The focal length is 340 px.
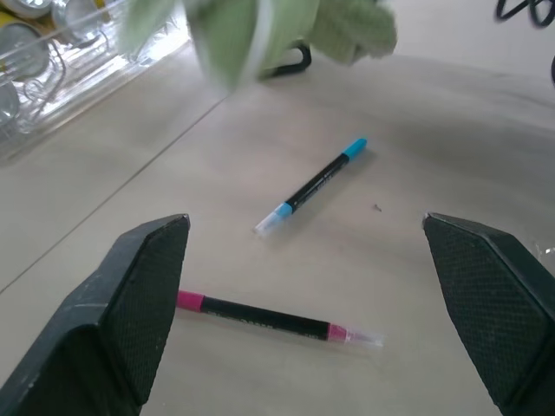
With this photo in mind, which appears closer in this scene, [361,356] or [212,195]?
[361,356]

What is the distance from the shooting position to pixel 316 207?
263mm

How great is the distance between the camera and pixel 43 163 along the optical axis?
0.294m

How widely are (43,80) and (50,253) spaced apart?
0.197 meters

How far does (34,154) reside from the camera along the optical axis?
0.300m

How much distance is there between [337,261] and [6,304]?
21.4 centimetres

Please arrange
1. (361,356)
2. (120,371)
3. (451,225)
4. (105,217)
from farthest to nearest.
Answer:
(105,217), (361,356), (451,225), (120,371)

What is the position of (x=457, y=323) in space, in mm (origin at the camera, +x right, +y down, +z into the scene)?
(44, 28, 83)

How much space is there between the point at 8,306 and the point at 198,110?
0.228 m

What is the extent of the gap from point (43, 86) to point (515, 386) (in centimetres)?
41.6

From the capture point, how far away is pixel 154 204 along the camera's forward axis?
0.876 ft

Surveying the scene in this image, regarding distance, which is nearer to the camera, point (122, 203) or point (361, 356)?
point (361, 356)

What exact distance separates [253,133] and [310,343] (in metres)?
0.200

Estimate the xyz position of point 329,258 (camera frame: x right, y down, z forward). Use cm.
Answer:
(3.4, 3.3, 23.3)

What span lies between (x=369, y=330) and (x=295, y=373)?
51 mm

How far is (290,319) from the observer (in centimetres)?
19.6

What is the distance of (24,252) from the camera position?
0.780ft

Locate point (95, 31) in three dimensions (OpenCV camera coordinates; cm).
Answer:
(-20.4, -20.0, 37.6)

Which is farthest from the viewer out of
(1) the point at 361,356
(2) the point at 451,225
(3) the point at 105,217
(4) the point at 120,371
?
(3) the point at 105,217

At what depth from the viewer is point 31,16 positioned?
0.305m

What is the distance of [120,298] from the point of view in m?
0.061

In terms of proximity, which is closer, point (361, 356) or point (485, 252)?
point (485, 252)

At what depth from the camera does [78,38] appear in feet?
1.176
